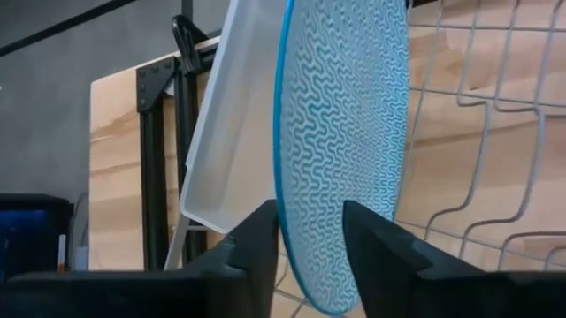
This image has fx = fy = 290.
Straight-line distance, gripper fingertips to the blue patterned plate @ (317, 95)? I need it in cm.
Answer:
4.3
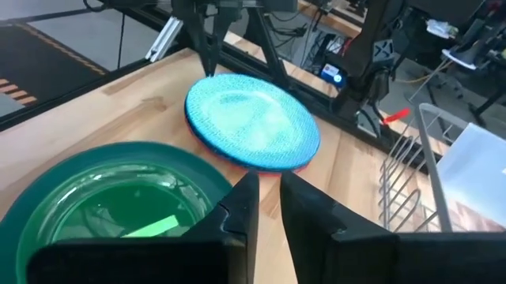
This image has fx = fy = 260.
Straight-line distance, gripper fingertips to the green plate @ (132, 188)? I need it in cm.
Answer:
20.7
